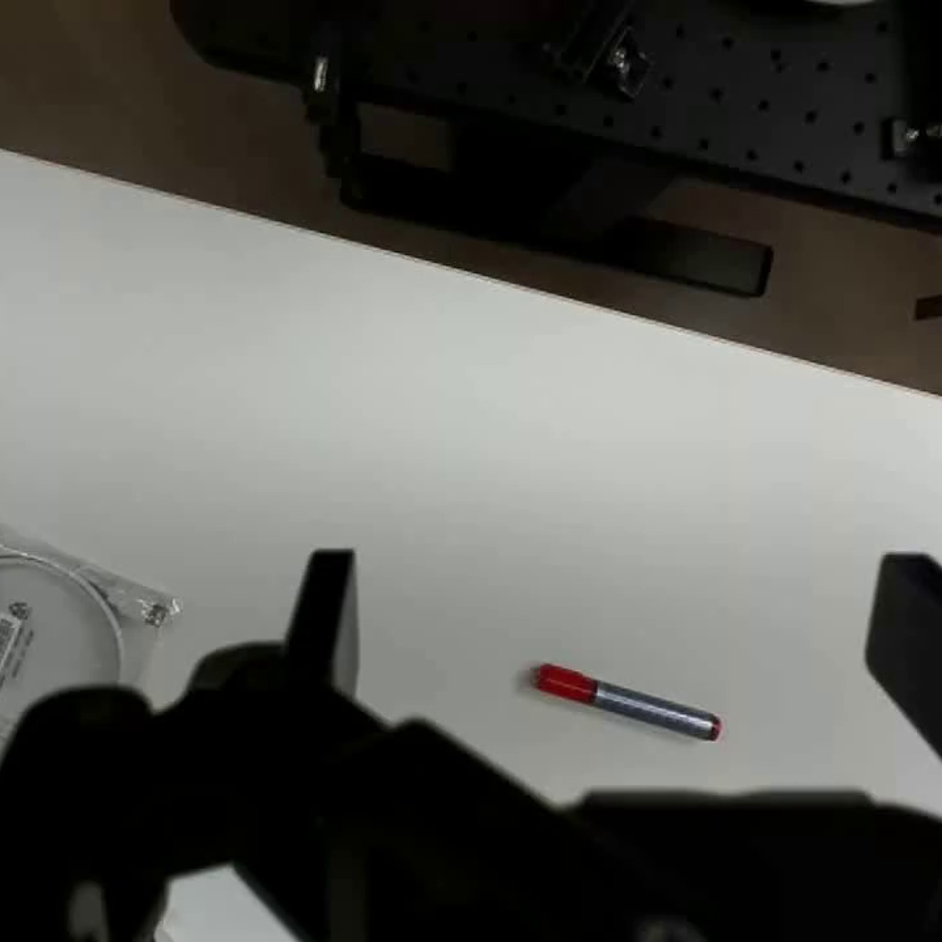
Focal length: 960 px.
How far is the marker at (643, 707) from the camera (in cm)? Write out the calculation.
Real span ≈ 13.1 cm
Opposite edges: (534, 673), (720, 731)
Apparent span = sqrt((720 - 534)^2 + (731 - 673)^2) = 195 px
Distance = focal length * real span / apparent span = 960 * 13.1 / 195 = 64.5 cm
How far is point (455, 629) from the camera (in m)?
0.65
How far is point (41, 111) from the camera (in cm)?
140.1
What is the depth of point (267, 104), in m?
1.41
